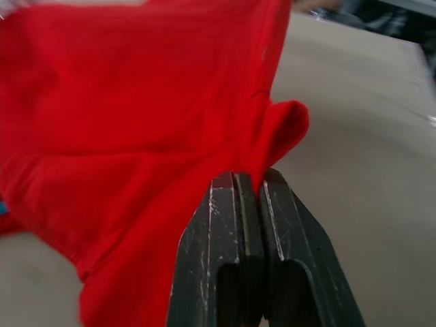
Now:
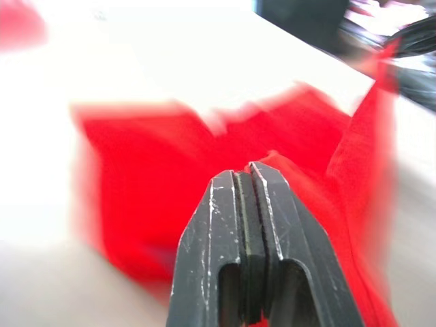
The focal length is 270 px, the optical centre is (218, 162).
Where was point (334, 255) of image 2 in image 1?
on the gripper
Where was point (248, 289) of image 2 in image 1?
on the gripper
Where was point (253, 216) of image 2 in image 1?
on the gripper
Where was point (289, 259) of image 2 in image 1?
on the gripper
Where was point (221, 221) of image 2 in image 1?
moved
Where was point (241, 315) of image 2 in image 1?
on the gripper
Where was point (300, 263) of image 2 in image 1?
on the gripper
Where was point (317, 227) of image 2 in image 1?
on the gripper
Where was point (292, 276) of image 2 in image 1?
on the gripper
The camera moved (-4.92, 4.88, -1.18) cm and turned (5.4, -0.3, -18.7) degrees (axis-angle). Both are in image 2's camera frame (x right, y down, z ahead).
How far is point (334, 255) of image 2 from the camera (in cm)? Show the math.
In image 1: it moves with the camera, so can't triangulate
Depth by eye ≈ 5.8 cm
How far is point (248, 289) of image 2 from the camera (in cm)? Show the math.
In image 1: it moves with the camera, so can't triangulate
Depth by eye ≈ 5.9 cm
